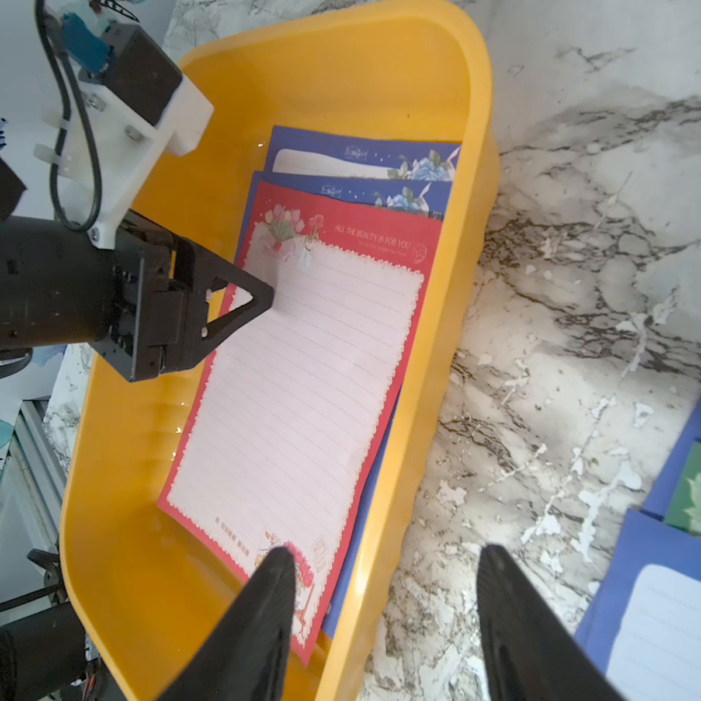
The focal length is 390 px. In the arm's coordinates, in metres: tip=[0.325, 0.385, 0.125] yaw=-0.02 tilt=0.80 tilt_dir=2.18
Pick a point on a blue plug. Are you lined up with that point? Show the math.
Blue plug: pixel (84, 42)
Where the gripper would land if lowered straight down: (500, 493)
Gap right in the picture ≈ -0.114 m
Gap up in the picture ≈ 0.167 m
Picture right, in the arm's axes = (cos(yaw), sin(yaw)) = (cos(-0.02), sin(-0.02)) = (1.000, -0.020)
Picture up, in the arm's axes = (-sin(yaw), cos(yaw)) = (0.020, 1.000)
Move = gap right × picture right + gap up × picture up = -0.114 × (1.000, -0.020) + 0.167 × (0.020, 1.000) = (-0.111, 0.169) m
New position = tip + move = (0.325, 0.385) + (-0.111, 0.169) = (0.214, 0.554) m
Distance to move = √((-0.111)² + 0.169²) = 0.202 m
Lined up (within 0.02 m)? 0.202 ≥ 0.02, so no
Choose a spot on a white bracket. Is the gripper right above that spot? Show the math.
White bracket: pixel (139, 141)
Where the gripper would land if lowered straight down: (500, 493)
Gap right in the picture ≈ -0.117 m
Gap up in the picture ≈ 0.144 m
Picture right, in the arm's axes = (cos(yaw), sin(yaw)) = (cos(-0.02), sin(-0.02)) = (1.000, -0.020)
Picture up, in the arm's axes = (-sin(yaw), cos(yaw)) = (0.020, 1.000)
Move = gap right × picture right + gap up × picture up = -0.117 × (1.000, -0.020) + 0.144 × (0.020, 1.000) = (-0.114, 0.146) m
New position = tip + move = (0.325, 0.385) + (-0.114, 0.146) = (0.211, 0.531) m
Distance to move = √((-0.114)² + 0.146²) = 0.185 m
Lined up (within 0.02 m)? 0.185 ≥ 0.02, so no
